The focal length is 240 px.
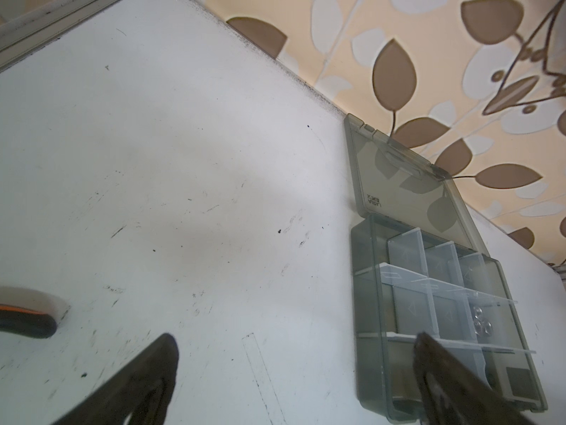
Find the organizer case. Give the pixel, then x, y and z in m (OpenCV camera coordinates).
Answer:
(372, 312), at (0.098, 0.101, 0.252)

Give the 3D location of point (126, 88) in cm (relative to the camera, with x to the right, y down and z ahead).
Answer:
(-16.9, -12.6, 26.8)

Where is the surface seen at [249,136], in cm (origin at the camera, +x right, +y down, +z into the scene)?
(-4.3, -9.3, 31.4)

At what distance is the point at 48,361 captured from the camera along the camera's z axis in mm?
169

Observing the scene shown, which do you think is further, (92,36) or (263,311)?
(92,36)

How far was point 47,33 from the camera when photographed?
0.254 metres

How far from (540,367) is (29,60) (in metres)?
0.844

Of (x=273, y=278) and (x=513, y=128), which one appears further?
(x=513, y=128)

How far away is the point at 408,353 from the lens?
0.932 feet

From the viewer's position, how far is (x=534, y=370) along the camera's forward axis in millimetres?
321

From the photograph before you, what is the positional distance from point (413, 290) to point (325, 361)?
0.138m

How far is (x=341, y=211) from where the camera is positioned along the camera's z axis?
335 mm

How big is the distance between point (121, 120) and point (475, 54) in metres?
0.488

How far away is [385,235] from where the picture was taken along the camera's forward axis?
0.332m

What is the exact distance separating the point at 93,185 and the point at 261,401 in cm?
23.1

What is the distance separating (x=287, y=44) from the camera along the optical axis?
406 mm

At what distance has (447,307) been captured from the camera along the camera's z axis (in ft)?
1.026

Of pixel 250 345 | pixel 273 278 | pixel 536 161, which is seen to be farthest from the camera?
pixel 536 161
